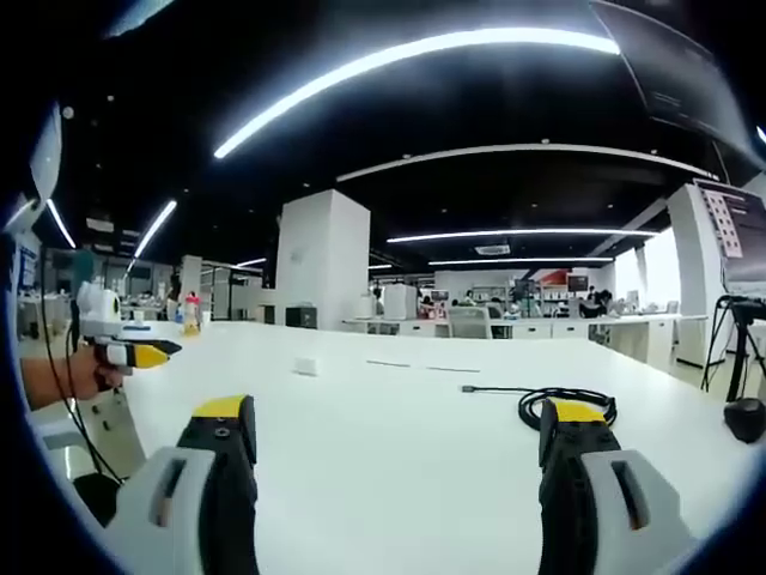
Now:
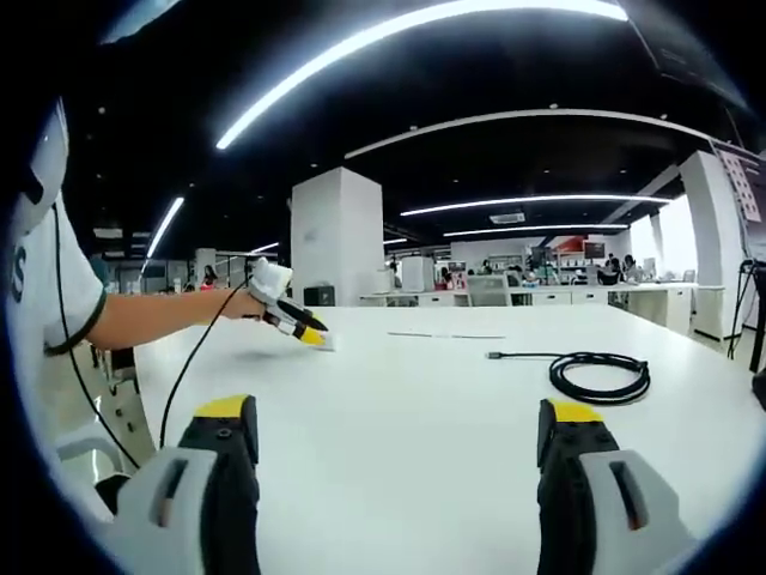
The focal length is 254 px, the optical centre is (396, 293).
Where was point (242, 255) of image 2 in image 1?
[227, 267]
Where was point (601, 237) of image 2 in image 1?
[585, 270]
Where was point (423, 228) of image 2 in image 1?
[408, 255]
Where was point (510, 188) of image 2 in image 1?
[497, 220]
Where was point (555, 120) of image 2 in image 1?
[546, 155]
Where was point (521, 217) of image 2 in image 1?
[506, 249]
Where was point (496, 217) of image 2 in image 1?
[481, 248]
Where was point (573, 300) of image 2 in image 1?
[554, 333]
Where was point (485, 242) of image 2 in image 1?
[469, 272]
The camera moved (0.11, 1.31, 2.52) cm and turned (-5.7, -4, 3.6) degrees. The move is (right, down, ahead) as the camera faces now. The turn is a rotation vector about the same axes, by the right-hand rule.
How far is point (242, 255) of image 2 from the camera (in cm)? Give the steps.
Match in image 1: (227, 267)
Lens distortion: too large to triangulate
Estimated depth: about 554.8 cm
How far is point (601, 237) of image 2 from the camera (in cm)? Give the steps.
Match in image 1: (585, 270)
Lens distortion: too large to triangulate
Estimated depth: about 459.5 cm
